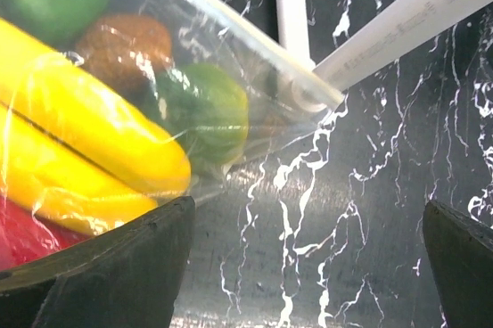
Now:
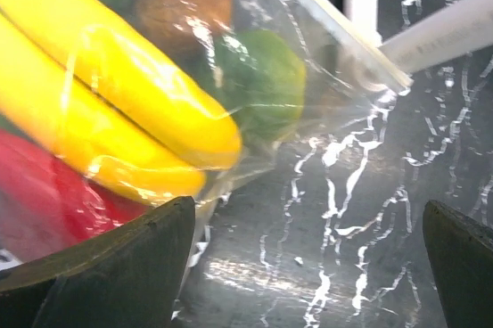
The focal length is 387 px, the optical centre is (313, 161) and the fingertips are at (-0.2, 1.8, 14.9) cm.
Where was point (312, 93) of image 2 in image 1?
[255, 116]
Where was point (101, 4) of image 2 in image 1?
[40, 44]
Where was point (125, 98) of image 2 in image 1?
[69, 130]
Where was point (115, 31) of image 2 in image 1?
[56, 67]
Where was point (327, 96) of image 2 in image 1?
[269, 118]
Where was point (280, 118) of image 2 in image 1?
[225, 139]
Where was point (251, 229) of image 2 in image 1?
[209, 258]
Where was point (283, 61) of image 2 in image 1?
[223, 87]
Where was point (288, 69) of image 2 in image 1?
[229, 94]
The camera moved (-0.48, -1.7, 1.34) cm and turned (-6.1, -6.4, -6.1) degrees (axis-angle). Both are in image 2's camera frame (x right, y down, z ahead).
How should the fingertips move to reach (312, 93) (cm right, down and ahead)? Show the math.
Match in image 1: (255, 116)
Lens distortion: small
Without the rotation = (255, 116) rotated by (6.1, 6.4, 6.1) degrees = (305, 71)
Parallax in y = 71 - 93 = -22 px
Pixels from centre = 71 - 161 = -90 px
Depth = (focal length · move down - pixels from centre · move ahead) / parallax = (387 · (-1.7) - (-90) · 1.34) / (-22) = (-657.9 - (-120.6)) / (-22) = -537.3 / (-22) = 24.4 cm
Right of the camera = (x - centre x) · depth / focal length = (312 - 313) · 24.4 / 387 = -0.1 cm
Down from the camera = (y - centre y) · depth / focal length = (93 - 161) · 24.4 / 387 = -4.3 cm
Offset = (right, down, depth) - fingertips = (-0.1, -4.3, 24.4) - (-0.2, 1.8, 14.9) = (0.1, -6.1, 9.5) cm
If I closed now, would that point be between the fingertips? no
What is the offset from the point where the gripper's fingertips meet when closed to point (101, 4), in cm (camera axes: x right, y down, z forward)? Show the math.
Match in image 1: (40, 44)
Lens distortion: small
Without the rotation = (40, 44) rotated by (6.1, 6.4, 6.1) degrees = (106, -19)
Parallax in y = -19 - 4 = -23 px
Pixels from centre = -19 - 161 = -180 px
Depth = (focal length · move down - pixels from centre · move ahead) / parallax = (387 · (-1.7) - (-180) · 1.34) / (-23) = (-657.9 - (-241.2)) / (-23) = -416.7 / (-23) = 18.1 cm
Right of the camera ≈ -10.1 cm
Down from the camera ≈ -7.4 cm
Offset = (right, down, depth) - fingertips = (-10.1, -7.4, 18.1) - (-0.2, 1.8, 14.9) = (-9.9, -9.2, 3.2) cm
If I closed now, would that point be between the fingertips? no
